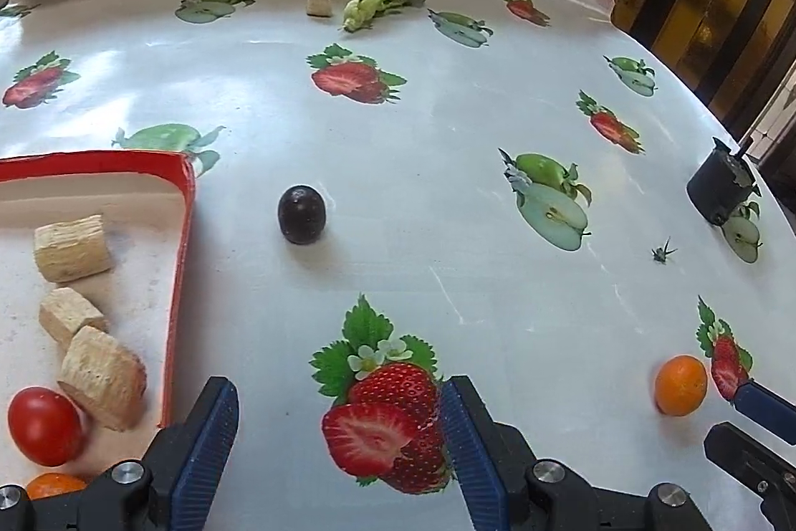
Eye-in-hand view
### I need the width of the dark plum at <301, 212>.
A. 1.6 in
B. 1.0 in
B

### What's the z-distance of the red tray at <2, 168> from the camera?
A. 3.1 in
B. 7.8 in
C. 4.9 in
B

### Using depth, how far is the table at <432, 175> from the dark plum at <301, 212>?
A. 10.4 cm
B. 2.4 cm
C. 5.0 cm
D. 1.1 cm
A

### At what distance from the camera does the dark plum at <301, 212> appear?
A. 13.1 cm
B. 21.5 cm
B

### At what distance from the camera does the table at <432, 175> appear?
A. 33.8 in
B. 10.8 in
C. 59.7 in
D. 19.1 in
B

